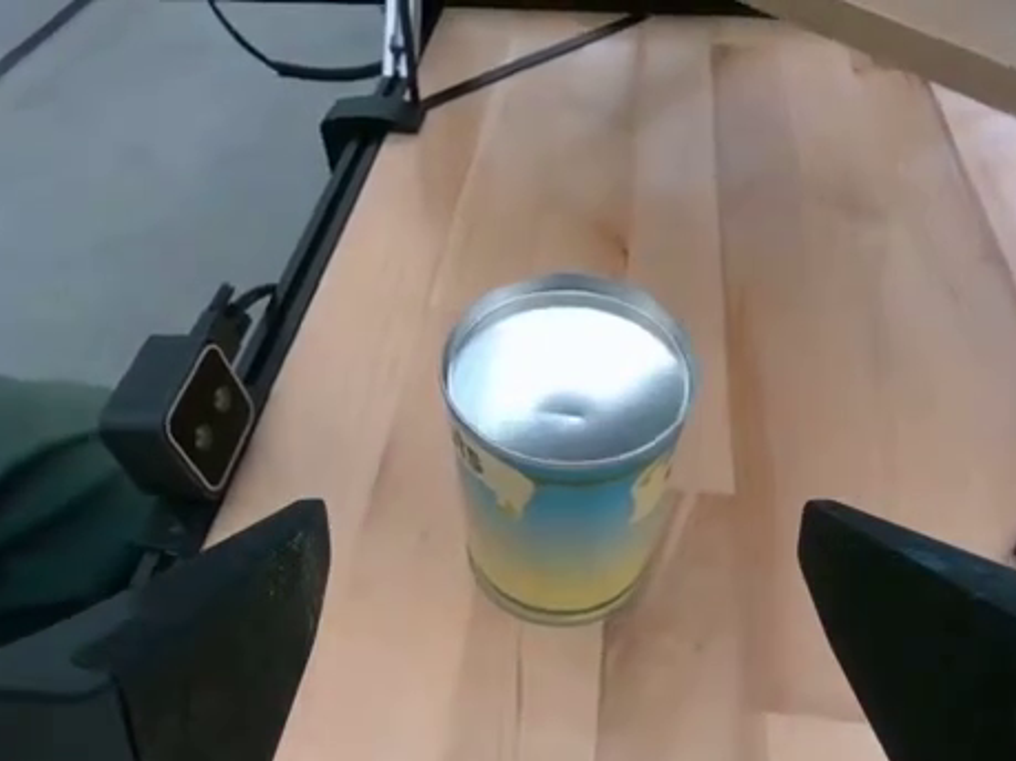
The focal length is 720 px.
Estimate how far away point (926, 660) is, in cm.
8.0
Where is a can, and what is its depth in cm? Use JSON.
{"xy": [569, 363], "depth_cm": 19.0}
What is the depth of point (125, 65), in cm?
220.8
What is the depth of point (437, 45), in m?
0.505
